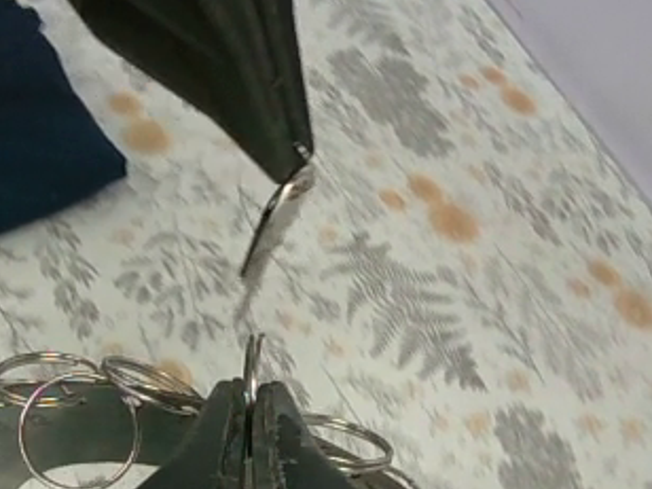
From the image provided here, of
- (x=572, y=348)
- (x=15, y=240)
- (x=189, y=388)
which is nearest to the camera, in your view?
(x=189, y=388)

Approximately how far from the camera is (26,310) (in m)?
0.520

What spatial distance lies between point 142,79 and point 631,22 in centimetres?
49.0

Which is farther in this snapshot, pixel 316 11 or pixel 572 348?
pixel 316 11

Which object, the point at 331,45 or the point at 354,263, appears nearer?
the point at 354,263

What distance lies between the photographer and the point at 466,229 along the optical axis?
2.345 feet

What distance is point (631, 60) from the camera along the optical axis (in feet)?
2.833

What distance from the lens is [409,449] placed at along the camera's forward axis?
55.0 centimetres

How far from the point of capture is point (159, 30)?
23.9 cm

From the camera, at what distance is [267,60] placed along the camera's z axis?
0.224m

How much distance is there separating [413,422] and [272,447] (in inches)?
18.59

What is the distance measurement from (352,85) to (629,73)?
290 millimetres

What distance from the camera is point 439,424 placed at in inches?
22.51

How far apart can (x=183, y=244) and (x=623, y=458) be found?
0.355 metres

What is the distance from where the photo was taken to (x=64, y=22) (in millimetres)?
716

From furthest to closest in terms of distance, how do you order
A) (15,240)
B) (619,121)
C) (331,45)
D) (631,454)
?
1. (619,121)
2. (331,45)
3. (631,454)
4. (15,240)

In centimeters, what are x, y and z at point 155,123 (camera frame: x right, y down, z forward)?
(-13.9, -9.8, 67.2)

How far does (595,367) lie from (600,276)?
10.4 cm

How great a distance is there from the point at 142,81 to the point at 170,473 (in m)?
0.640

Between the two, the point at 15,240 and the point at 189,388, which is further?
the point at 15,240

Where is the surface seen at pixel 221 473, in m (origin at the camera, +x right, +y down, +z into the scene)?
(-0.013, 0.027, 0.097)

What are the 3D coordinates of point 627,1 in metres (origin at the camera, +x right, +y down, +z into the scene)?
(0.297, -0.240, 0.861)

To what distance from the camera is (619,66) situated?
0.876 metres
